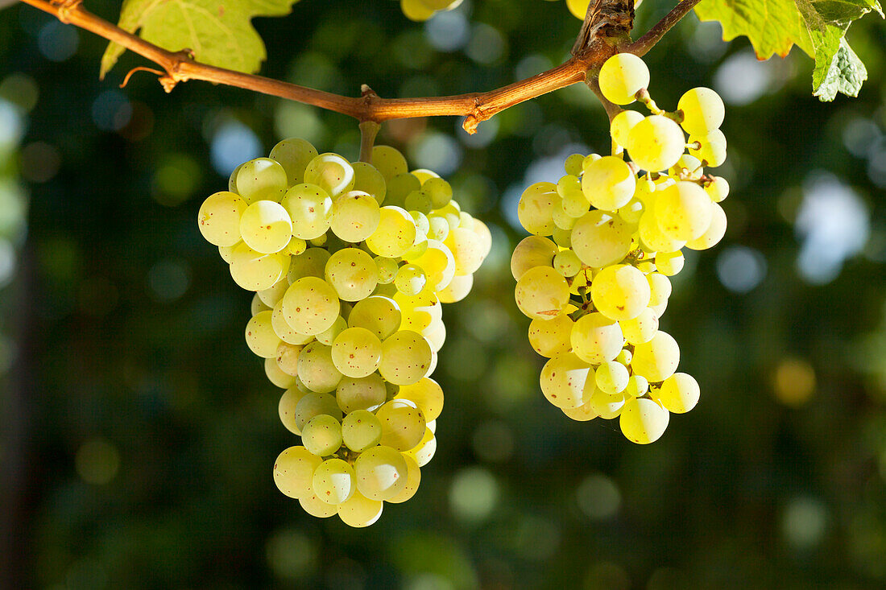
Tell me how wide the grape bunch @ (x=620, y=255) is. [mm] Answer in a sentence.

From the image, the width of the grape bunch @ (x=620, y=255) is estimated at 53 mm.

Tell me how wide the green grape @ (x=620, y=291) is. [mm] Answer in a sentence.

From the image, the width of the green grape @ (x=620, y=291) is estimated at 15 mm.

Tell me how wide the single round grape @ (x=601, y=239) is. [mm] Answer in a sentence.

From the image, the width of the single round grape @ (x=601, y=239) is estimated at 16 mm.

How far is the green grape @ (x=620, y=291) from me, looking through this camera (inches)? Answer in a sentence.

From the viewpoint of this photo, the green grape @ (x=620, y=291) is 9.0 in away.

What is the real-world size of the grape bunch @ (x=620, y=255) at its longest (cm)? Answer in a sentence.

Taking its longest dimension, the grape bunch @ (x=620, y=255) measures about 10.1 cm.

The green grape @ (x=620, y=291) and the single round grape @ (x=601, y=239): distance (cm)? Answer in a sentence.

The distance of the green grape @ (x=620, y=291) from the single round grape @ (x=601, y=239) is about 1.5 cm.

